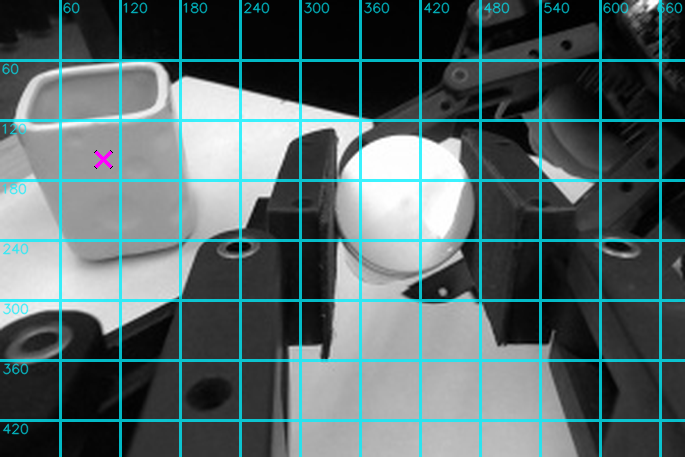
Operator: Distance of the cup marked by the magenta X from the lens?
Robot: Roughly 278 mm
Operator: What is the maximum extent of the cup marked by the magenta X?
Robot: Roughly 126 mm
